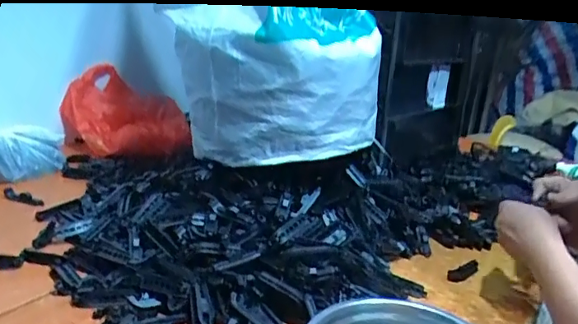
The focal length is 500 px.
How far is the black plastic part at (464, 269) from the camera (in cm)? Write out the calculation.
Endpoints: (447, 279), (478, 264)
Real span ≈ 5.3 cm
Apparent span = √((478 - 447)² + (279 - 264)²) = 34 px
Distance from the camera = focal length × real span / apparent span = 500 × 5.3 / 34 = 77.9 cm
